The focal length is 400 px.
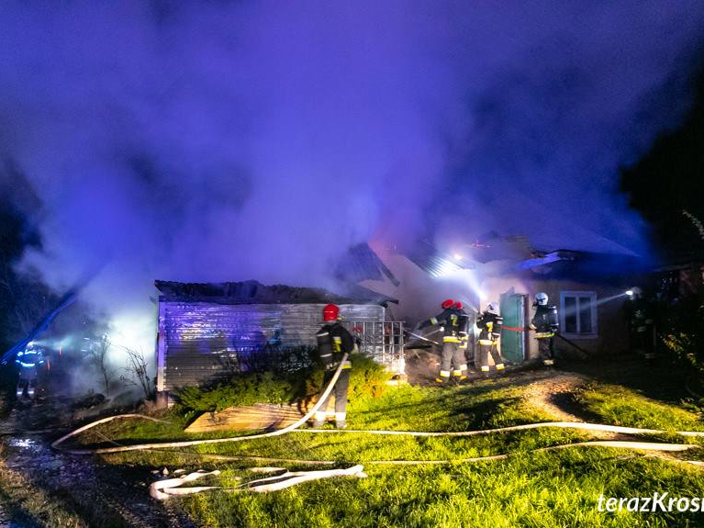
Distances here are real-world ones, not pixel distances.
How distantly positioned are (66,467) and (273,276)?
6564 millimetres

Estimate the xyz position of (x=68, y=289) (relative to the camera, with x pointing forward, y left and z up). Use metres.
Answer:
(13.58, 9.28, -0.85)

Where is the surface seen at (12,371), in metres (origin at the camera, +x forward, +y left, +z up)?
(15.66, 12.76, -4.06)

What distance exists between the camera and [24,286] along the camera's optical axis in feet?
71.9

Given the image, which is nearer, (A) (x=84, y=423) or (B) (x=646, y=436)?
(B) (x=646, y=436)

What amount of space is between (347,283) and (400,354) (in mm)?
2446

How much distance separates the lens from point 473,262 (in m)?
12.0

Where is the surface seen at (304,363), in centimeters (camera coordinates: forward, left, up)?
(900, 105, -221)

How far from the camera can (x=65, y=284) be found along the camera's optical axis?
13606 mm

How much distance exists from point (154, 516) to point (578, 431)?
14.3ft

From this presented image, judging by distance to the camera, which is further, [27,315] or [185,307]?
[27,315]

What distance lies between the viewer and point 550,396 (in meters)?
6.26

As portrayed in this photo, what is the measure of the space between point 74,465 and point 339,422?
3.45m

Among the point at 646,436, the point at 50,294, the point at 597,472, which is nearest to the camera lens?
the point at 597,472

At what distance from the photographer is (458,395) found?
25.5ft

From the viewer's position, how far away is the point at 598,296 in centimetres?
1209

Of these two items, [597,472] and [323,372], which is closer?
[597,472]

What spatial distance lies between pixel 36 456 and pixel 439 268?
10.4 metres

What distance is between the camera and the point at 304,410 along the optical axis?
273 inches

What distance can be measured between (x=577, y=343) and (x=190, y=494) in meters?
11.3

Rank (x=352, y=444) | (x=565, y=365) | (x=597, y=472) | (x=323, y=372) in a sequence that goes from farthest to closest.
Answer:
(x=565, y=365) > (x=323, y=372) > (x=352, y=444) > (x=597, y=472)

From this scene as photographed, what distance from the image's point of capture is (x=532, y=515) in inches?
114

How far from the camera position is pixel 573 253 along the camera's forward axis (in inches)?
422
